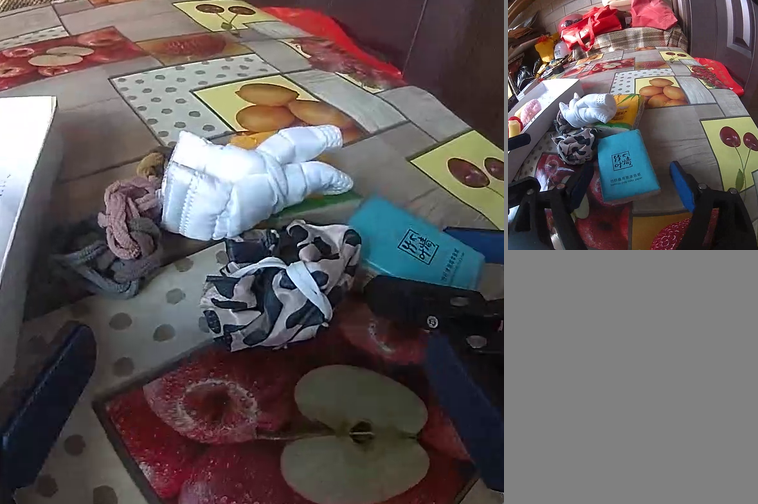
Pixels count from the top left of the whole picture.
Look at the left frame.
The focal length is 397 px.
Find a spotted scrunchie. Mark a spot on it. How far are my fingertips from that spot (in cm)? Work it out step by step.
Where the fingertips would meet: pixel (257, 323), depth ~ 13.1 cm
Spotted scrunchie: pixel (278, 289), depth ~ 14.4 cm
Forward = object depth - fingertip depth = 14.4 - 13.1 = 1.3 cm
Right of the fingertips ~ 0.7 cm
Down from the fingertips ~ -1.0 cm
Straight-line distance = sqrt(forward**2 + right**2 + down**2) = sqrt(1.3**2 + 0.7**2 + (-1.0)**2) = 1.8 cm
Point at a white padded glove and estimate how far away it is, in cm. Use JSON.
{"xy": [252, 186], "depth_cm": 15.7}
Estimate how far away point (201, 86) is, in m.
0.334
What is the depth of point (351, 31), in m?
0.749
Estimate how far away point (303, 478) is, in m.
0.124
